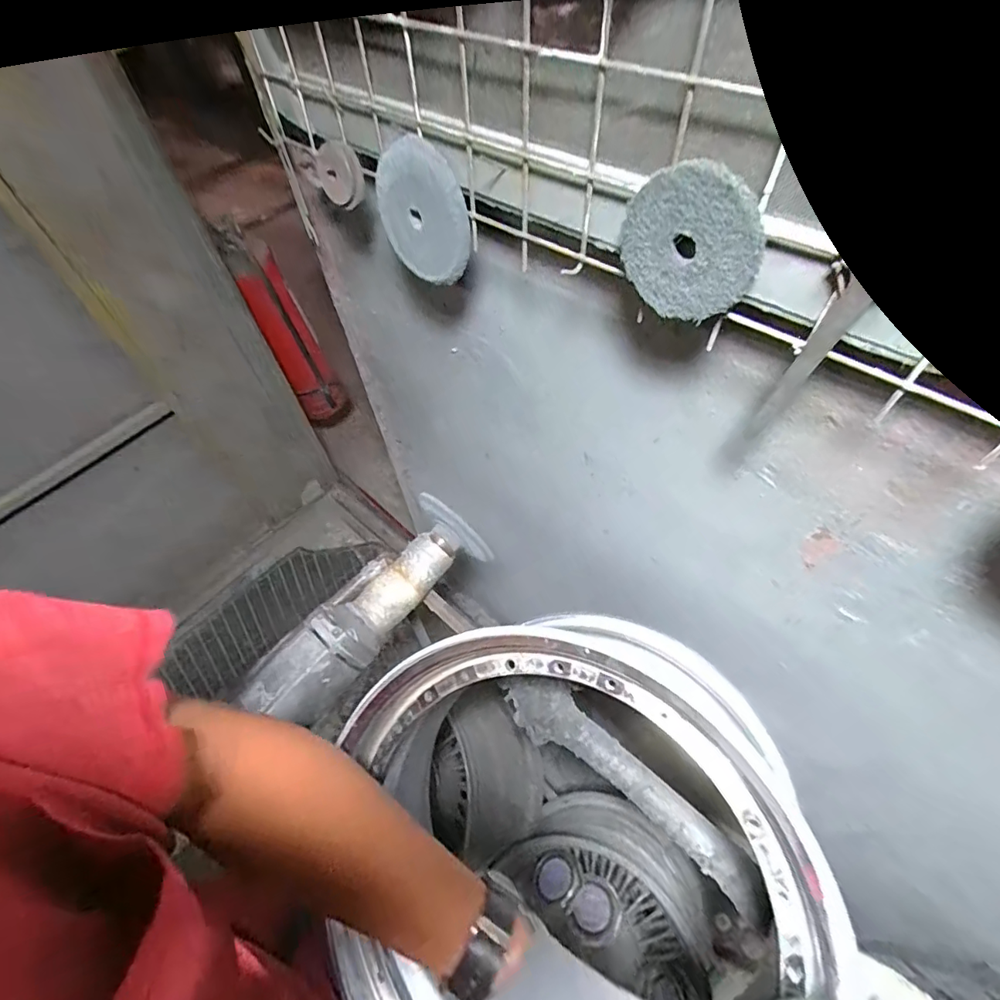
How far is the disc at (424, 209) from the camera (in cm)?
44.6
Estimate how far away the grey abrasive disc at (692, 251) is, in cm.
30.1
